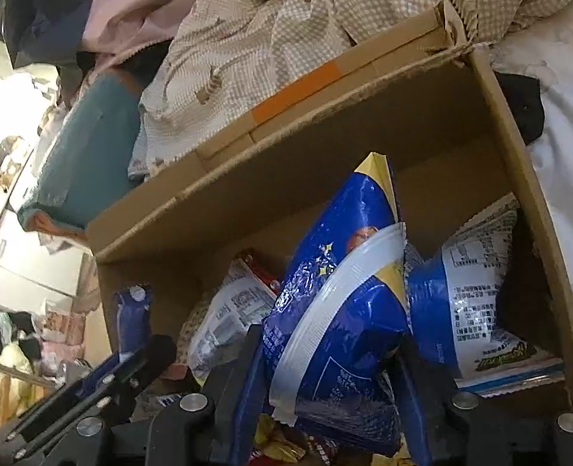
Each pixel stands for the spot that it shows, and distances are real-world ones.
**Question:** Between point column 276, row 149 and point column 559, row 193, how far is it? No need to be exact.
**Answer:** approx. 7 inches

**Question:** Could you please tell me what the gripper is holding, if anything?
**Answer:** A shiny blue packet

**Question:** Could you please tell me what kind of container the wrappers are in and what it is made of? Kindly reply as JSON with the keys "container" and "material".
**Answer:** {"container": "open box", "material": "cardboard"}

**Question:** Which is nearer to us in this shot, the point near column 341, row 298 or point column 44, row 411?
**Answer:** the point near column 341, row 298

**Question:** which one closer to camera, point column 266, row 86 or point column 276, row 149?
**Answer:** point column 276, row 149

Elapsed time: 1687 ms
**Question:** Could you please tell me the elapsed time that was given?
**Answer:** The elapsed time is 1687 ms.

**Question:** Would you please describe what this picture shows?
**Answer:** A black gripper is holding a shiny blue packet over an open cardboard box with more wrappers inside, and there is fabric around the box.

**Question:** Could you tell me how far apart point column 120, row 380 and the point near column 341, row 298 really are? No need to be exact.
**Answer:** approx. 5 inches

